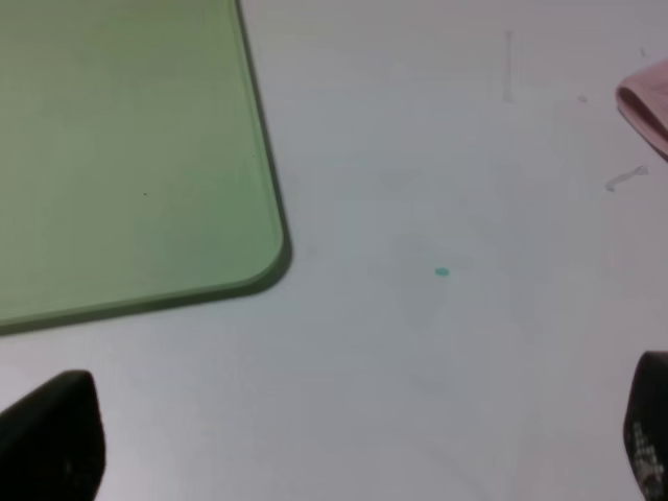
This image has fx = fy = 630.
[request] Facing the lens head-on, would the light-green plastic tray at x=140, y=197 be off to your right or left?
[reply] right
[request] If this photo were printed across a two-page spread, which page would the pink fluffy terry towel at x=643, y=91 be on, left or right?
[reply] right
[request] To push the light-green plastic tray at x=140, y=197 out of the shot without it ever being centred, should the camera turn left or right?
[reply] right
